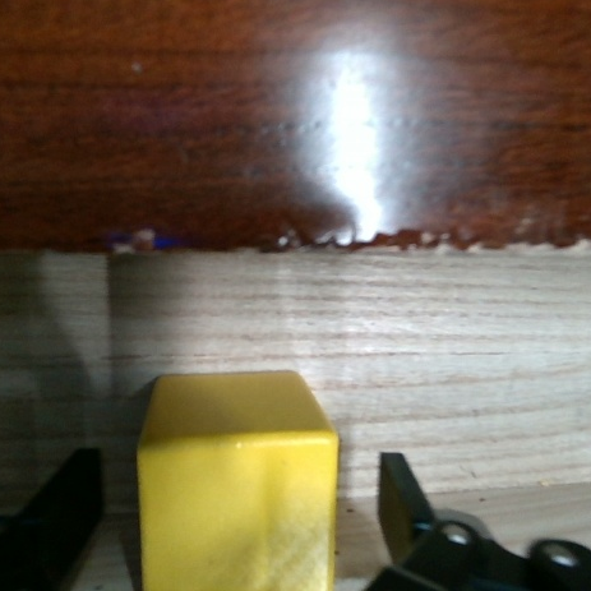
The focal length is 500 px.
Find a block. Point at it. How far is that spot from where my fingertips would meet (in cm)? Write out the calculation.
Where the fingertips would meet: at (245, 466), depth ≈ 16.4 cm
Block: at (239, 449), depth ≈ 12.1 cm
Forward = object depth − fingertip depth = 12.1 − 16.4 = -4.3 cm
Right of the fingertips ≈ 0.1 cm
Down from the fingertips ≈ -2.0 cm
Total distance = √(forward² + right² + down²) = √((-4.3)² + 0.1² + (-2.0)²) = 4.7 cm
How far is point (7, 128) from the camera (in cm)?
6.7
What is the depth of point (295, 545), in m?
0.127
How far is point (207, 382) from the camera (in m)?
0.156
